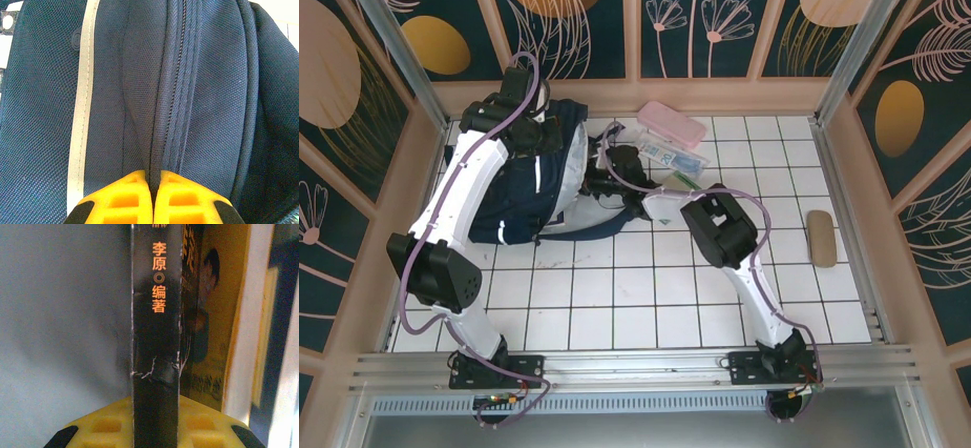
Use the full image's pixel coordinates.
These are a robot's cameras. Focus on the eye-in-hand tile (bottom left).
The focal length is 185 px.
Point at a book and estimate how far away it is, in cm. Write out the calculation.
Location: (156, 317)
Endpoints: (132, 335), (180, 336)
Apparent size = √((180 − 132)² + (336 − 335)²) = 48 px
True size ≈ 1.3 cm
Distance from the camera = focal length × true size ÷ apparent size = 185 × 1.3 ÷ 48 = 5.0 cm
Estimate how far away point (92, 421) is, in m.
0.066
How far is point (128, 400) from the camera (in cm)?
8.3
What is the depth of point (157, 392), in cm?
5.2
